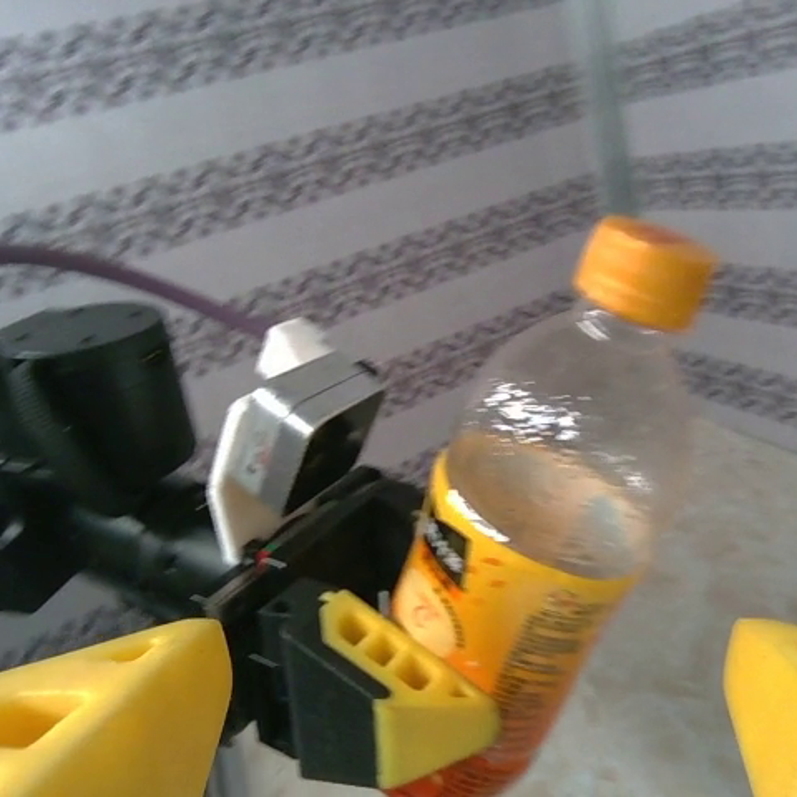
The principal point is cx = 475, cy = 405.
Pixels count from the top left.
Q: Determine where the orange-red label lies with respect to the gripper's fingertips, reporting x, y, z in inches with camera axes x right, y down, z forward.
A: (0.4, 1.0, 3.5)
